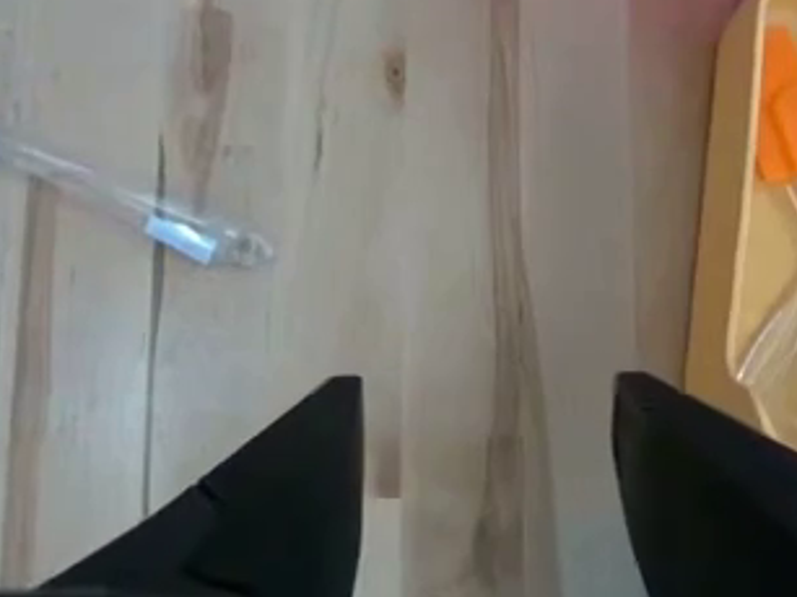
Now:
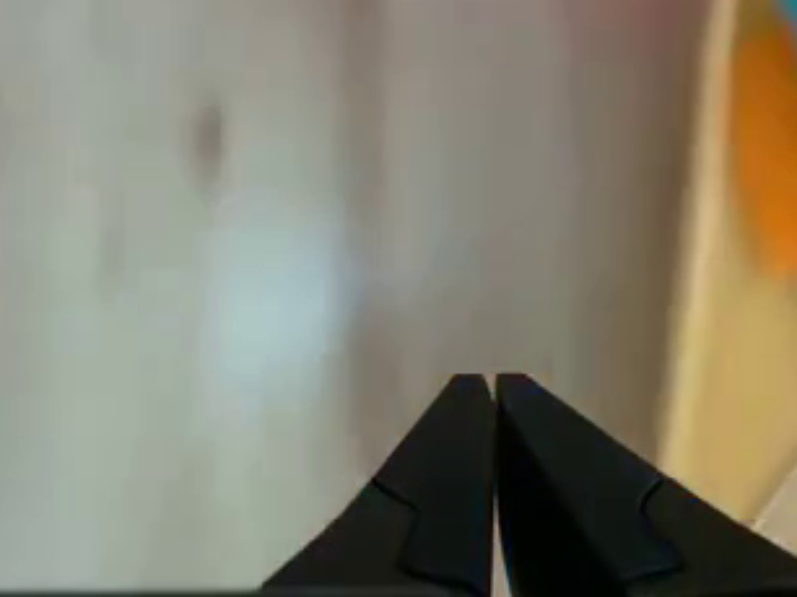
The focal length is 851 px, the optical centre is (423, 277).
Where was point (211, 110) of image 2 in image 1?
[395, 55]
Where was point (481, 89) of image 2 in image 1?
[577, 61]
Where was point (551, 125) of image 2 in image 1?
[621, 89]
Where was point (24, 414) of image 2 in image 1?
[242, 260]
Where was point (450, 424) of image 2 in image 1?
on the gripper
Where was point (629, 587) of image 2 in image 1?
on the gripper
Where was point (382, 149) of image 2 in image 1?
[513, 93]
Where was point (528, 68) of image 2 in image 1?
[607, 52]
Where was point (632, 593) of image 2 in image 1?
on the gripper
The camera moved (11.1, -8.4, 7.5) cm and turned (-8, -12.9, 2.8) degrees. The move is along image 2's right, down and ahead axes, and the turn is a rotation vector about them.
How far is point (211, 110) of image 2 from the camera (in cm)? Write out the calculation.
In image 1: (395, 55)
Lens distortion: small
Corrected for the turn = (395, 55) rotated by (8, 12.9, -2.8) degrees = (578, -86)
Parallax in x = 578 − 211 = 367 px
Pixels from centre = 578 − 423 = 155 px
Depth = (focal length × move right − pixels from centre × move ahead) ÷ parallax = (851 × 11.1 − 155 × 7.5) ÷ 367 = (9446.1 − 1162.5) ÷ 367 = 8283.6 ÷ 367 = 22.6 cm
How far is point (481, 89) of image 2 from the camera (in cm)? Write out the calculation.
In image 1: (577, 61)
Lens distortion: small
Corrected for the turn = (577, 61) rotated by (8, 12.9, -2.8) degrees = (785, -106)
Parallax in x = 785 − 481 = 304 px
Pixels from centre = 785 − 423 = 362 px
Depth = (focal length × move right − pixels from centre × move ahead) ÷ parallax = (851 × 11.1 − 362 × 7.5) ÷ 304 = (9446.1 − 2715) ÷ 304 = 6731.1 ÷ 304 = 22.1 cm
